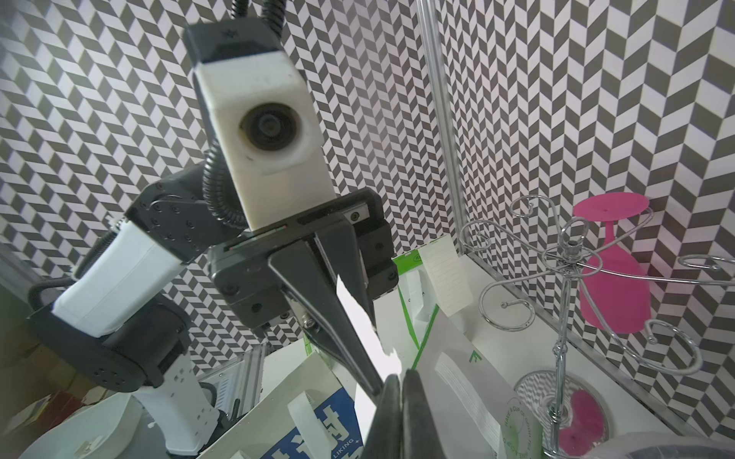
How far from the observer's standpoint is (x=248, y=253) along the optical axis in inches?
5.28

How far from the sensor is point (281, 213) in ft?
0.486

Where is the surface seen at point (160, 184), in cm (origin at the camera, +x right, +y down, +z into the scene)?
(-18.6, -4.3, 21.0)

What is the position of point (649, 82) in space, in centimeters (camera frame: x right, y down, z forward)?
(29.8, -17.0, 29.1)

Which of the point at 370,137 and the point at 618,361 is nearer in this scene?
the point at 618,361

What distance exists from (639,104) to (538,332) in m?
0.453

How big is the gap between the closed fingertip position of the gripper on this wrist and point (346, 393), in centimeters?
32.5

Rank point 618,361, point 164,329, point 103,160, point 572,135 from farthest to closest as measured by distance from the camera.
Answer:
point 103,160 > point 618,361 > point 572,135 > point 164,329

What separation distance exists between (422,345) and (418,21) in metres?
0.671

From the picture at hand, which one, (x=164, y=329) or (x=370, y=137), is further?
(x=370, y=137)

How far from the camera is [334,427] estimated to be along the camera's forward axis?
37.1cm

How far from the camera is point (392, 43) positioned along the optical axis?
60.8cm

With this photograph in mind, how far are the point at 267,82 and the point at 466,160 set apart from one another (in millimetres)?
664

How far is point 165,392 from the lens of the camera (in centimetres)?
37.9

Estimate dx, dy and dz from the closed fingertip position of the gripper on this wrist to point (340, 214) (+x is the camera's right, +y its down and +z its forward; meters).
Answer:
(-0.029, -0.065, 0.060)

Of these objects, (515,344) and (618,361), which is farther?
(515,344)

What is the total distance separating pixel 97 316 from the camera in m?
0.289

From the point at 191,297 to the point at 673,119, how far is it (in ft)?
3.086

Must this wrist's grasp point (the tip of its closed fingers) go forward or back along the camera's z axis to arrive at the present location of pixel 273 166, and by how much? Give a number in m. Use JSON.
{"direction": "forward", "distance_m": 0.019}

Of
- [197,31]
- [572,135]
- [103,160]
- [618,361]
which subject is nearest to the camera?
[197,31]

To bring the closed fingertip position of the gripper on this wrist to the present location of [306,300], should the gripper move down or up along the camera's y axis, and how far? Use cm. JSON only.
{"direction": "up", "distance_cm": 2.4}

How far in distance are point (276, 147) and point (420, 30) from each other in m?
0.676

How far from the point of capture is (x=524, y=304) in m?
0.656

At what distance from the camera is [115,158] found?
0.534 m

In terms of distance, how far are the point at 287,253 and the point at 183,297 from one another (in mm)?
711

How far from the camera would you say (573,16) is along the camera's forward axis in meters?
0.338

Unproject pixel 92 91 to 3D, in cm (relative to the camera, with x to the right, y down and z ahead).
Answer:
(-56.1, -26.3, 48.9)
